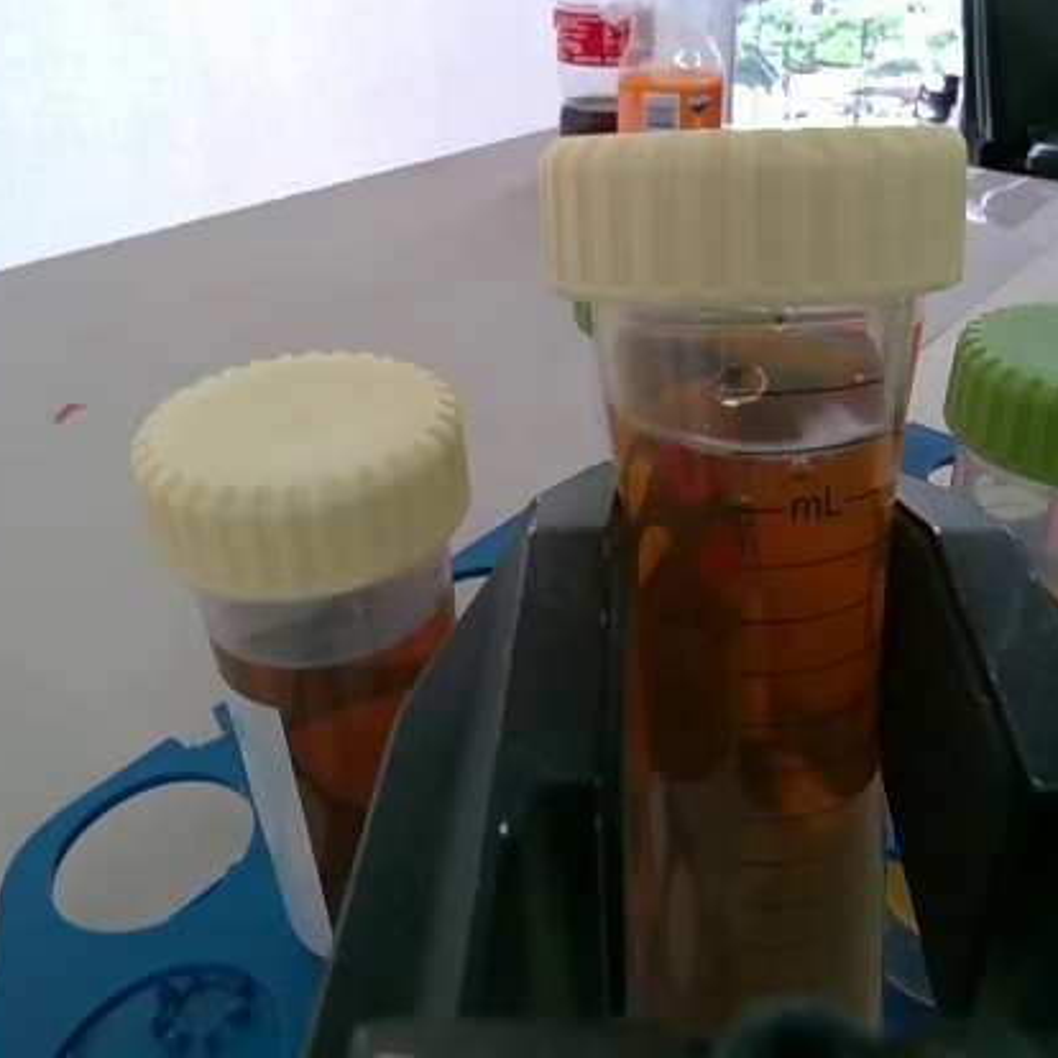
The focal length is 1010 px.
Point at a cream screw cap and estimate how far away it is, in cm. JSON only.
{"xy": [297, 476], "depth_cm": 11.0}
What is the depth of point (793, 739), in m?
0.08
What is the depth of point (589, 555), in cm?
7.6
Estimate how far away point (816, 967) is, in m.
0.09
